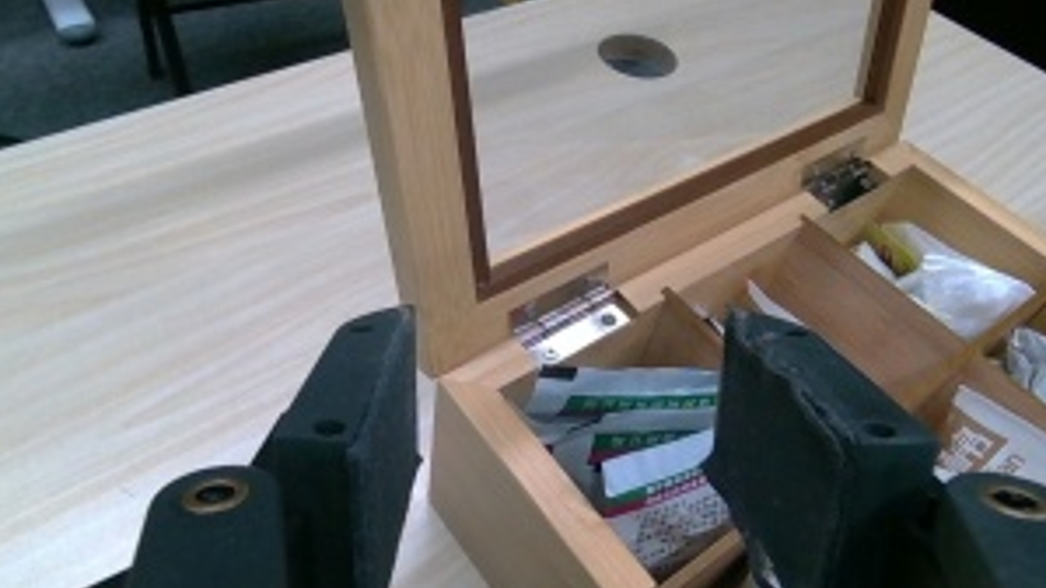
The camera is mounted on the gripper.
(1) From this photo, how wide is the hinge near (561,323) in cm? Number only.
Solution: 1.8
